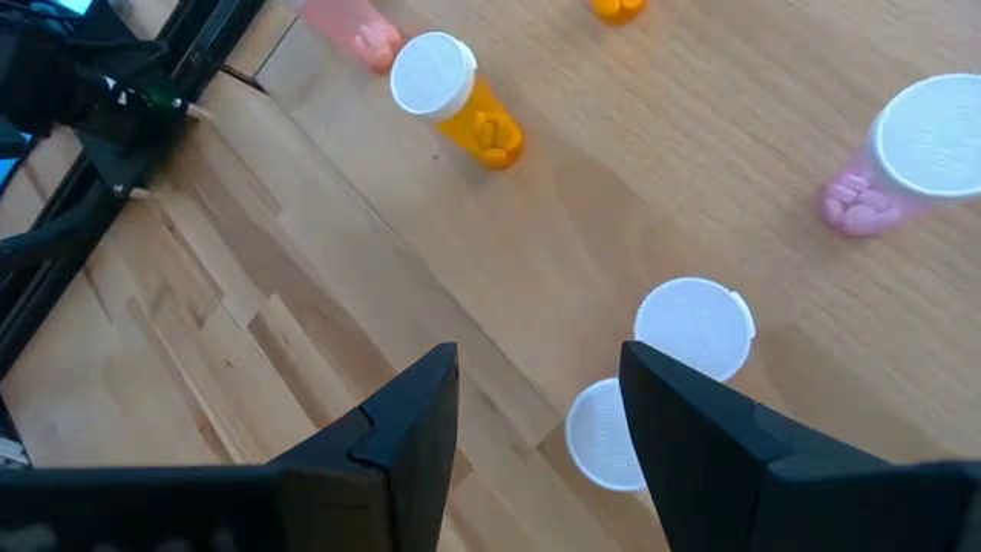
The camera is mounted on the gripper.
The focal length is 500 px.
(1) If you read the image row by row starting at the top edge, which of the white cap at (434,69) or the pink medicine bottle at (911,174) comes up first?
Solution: the white cap
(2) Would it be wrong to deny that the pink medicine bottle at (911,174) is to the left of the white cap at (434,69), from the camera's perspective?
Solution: no
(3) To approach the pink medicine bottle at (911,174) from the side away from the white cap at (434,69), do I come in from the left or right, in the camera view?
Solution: right
